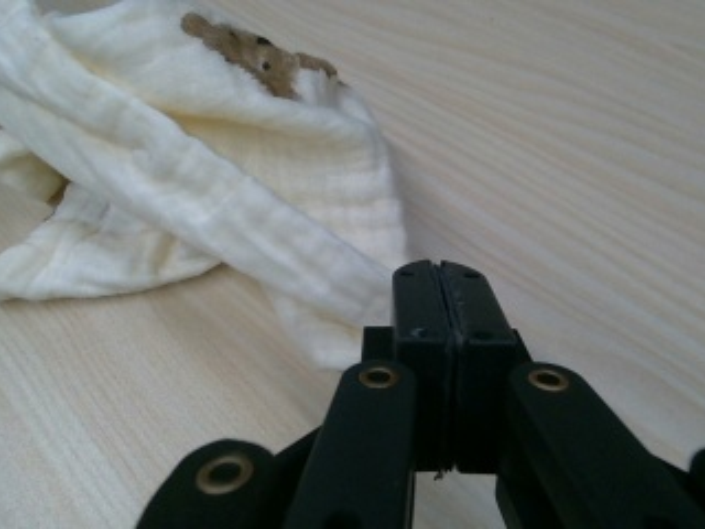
Q: What is the depth value of the spot at <441, 221>?
A) 0.17 m B) 0.37 m
A: A) 0.17 m
Q: Which of the two, the spot at <514, 38> or the cloth at <197, 199>, is further from the camera?
A) the cloth at <197, 199> B) the spot at <514, 38>
A: B) the spot at <514, 38>
Q: At what distance from the camera does the spot at <181, 411> appear?
A) 0.15 m B) 0.08 m
A: A) 0.15 m
Q: For this image, determine the depth of the spot at <205, 150>.
A) 0.13 m B) 0.07 m
A: A) 0.13 m
